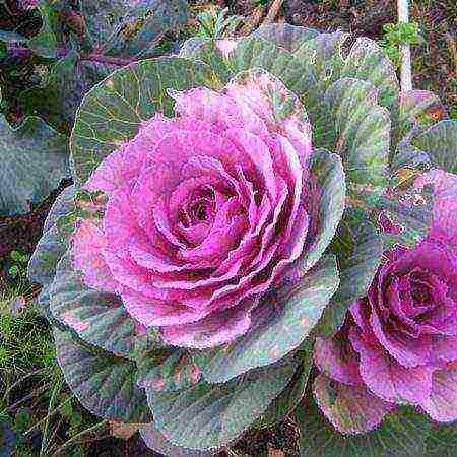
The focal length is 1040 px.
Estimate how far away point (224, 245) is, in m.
0.760
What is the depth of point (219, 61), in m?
0.883
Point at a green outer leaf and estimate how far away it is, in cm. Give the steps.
Pixel: (129, 106)
Edge pixels: (70, 156), (190, 60)
Span in the image = √((190 - 70)² + (156 - 60)²) = 154 px
Actual span ≈ 12.6 cm
Distance from the camera = focal length · actual span / span in the image = 1040 · 12.6 / 154 = 85.1 cm
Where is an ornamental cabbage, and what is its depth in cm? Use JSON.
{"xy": [427, 312], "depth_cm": 87.4}
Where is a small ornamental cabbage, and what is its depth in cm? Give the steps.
Pixel: (204, 214)
Edge pixels: (135, 320), (283, 88)
Span in the image = √((283 - 135)² + (320 - 88)²) = 275 px
Actual span ≈ 20.6 cm
Distance from the camera = focal length · actual span / span in the image = 1040 · 20.6 / 275 = 77.9 cm
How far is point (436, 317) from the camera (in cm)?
86.8
